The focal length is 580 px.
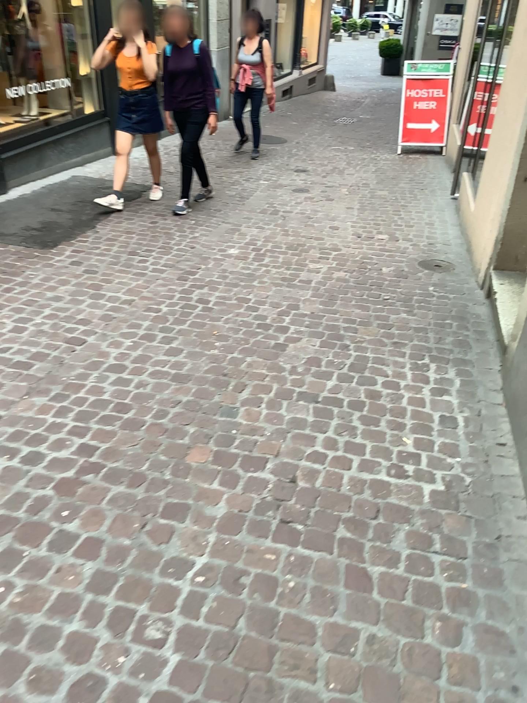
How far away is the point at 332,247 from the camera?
15.0 ft

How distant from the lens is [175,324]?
10.9 feet

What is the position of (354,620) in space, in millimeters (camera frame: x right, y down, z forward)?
(260, 784, 1656)

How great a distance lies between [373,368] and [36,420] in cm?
160

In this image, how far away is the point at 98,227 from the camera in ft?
15.5

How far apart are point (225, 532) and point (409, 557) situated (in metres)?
0.60

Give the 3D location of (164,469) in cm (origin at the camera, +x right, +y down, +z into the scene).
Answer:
(-37, 48, 223)

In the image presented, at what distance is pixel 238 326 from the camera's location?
130 inches

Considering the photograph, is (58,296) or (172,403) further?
(58,296)

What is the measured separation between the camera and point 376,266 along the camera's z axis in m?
4.25

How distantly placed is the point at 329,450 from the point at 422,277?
2.11m

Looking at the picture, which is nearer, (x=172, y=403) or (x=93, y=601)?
(x=93, y=601)

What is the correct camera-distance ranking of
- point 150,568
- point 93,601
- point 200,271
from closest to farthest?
point 93,601 → point 150,568 → point 200,271

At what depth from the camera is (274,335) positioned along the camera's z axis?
323 centimetres

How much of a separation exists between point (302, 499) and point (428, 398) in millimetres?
911

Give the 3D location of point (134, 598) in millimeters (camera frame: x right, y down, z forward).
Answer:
(-373, 742, 1703)

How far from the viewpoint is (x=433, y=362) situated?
2.98 meters

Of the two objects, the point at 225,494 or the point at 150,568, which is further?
the point at 225,494

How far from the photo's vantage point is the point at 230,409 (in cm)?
259

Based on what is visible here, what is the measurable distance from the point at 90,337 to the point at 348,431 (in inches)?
59.7

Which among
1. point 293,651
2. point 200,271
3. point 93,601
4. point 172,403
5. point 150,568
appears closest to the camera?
point 293,651

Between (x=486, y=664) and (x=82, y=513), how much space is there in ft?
4.33

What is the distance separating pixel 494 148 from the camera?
4.00m
